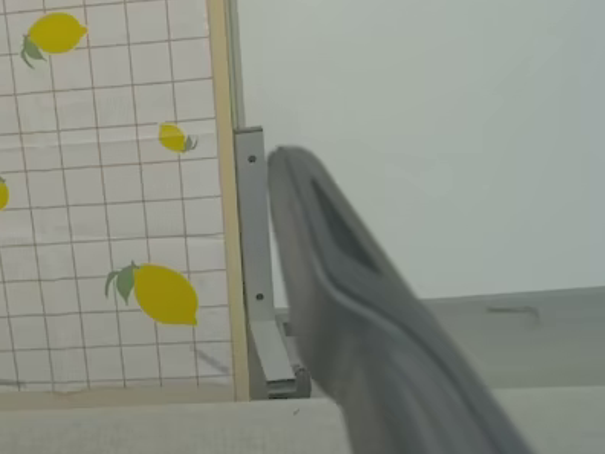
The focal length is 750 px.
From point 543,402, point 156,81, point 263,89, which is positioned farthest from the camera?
point 263,89

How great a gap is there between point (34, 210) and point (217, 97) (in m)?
0.276

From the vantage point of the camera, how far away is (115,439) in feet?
1.571

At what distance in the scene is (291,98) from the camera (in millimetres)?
1084

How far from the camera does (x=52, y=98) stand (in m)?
0.879

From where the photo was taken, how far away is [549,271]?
1.248m

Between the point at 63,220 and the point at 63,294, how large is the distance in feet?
0.334

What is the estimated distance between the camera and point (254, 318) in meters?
1.032

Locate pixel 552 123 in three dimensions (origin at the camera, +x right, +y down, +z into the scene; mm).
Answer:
(338, -150, 1160)

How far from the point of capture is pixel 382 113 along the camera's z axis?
1.114m

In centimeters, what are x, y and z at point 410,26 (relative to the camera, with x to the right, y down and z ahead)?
(14.7, -27.4, 107.4)

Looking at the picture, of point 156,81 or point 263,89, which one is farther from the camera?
point 263,89

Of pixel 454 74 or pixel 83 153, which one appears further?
pixel 454 74

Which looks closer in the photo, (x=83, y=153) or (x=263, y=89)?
(x=83, y=153)

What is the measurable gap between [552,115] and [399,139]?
0.207m

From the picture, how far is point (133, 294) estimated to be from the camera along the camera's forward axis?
0.986 meters

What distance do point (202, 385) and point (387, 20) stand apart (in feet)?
1.807

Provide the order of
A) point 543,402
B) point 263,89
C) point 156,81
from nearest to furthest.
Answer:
point 543,402 → point 156,81 → point 263,89

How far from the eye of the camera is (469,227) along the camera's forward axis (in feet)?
3.940

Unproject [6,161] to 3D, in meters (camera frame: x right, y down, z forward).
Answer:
(-0.364, -0.075, 0.899)

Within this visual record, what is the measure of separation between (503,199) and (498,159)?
6.0 cm

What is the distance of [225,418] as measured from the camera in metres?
0.513

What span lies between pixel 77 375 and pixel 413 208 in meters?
0.533
